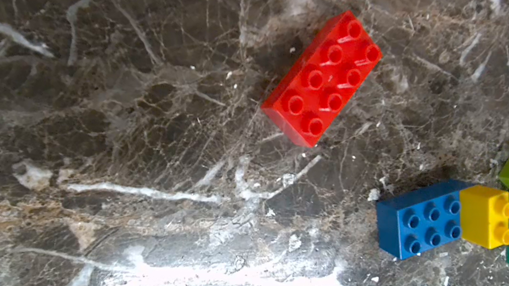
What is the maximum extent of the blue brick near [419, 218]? about 0.053 meters
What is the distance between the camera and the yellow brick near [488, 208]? about 0.189 meters
